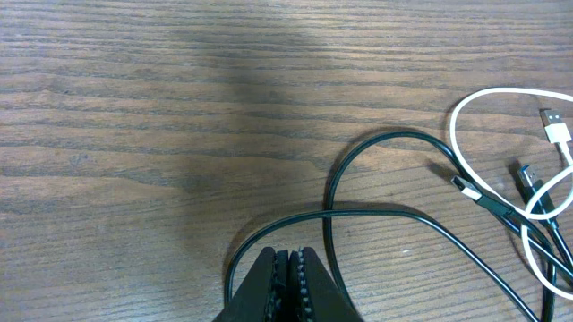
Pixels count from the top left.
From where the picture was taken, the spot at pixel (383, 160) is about 19.1 cm away.
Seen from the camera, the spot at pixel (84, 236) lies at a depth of 15.1 cm.
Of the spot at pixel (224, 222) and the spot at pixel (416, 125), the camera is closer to the spot at pixel (224, 222).
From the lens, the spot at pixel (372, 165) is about 18.9 cm away.
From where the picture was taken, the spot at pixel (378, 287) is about 17.1 cm away.
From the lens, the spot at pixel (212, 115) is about 17.9 cm away.
